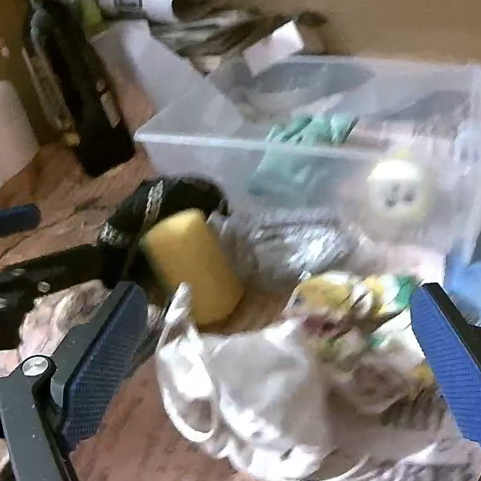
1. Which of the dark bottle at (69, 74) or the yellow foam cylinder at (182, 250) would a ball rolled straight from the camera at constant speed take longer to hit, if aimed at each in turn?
The dark bottle.
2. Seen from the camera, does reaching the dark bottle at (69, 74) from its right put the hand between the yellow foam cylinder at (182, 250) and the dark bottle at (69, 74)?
Yes.
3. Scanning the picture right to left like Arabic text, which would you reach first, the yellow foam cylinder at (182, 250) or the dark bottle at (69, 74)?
The yellow foam cylinder.
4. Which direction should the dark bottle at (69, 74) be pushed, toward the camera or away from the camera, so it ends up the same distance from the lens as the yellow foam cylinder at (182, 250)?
Toward the camera.
